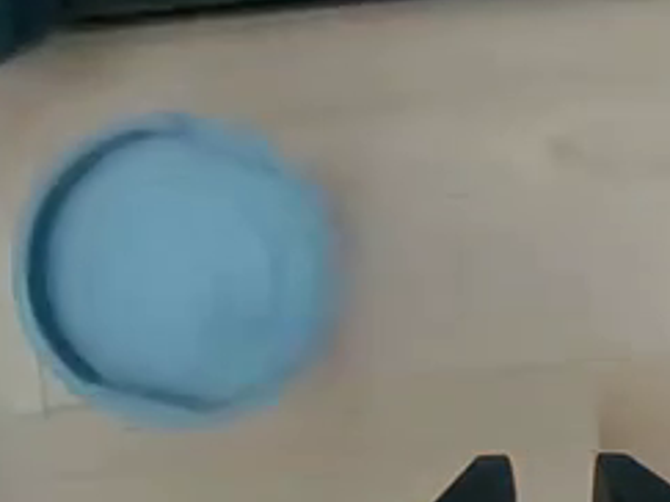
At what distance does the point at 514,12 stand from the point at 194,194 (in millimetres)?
101

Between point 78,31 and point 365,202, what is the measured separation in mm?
86

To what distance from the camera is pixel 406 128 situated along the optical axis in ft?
0.786

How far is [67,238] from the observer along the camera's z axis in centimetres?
19.4

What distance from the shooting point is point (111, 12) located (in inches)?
9.39

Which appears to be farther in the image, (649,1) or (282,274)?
(649,1)

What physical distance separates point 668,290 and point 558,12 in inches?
3.14

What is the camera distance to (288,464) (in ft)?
0.795

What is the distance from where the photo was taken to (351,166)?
24.1 centimetres

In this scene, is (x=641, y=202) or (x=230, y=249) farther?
(x=641, y=202)

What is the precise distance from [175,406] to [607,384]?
0.116 m

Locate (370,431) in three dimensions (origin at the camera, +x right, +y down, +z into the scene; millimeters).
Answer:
(10, 49, 240)

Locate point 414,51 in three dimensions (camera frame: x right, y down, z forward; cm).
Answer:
(2.2, -5.2, 24.0)

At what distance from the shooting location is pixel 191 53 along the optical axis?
24.5 centimetres

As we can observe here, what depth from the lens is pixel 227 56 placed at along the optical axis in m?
0.244

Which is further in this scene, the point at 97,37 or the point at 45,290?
the point at 97,37

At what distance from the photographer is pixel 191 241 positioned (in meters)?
0.194

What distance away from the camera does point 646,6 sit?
0.766ft

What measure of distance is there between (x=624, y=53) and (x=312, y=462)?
13.8 centimetres

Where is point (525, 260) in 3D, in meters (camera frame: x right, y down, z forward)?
(0.051, 0.003, 0.237)

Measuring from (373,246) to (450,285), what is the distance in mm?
23
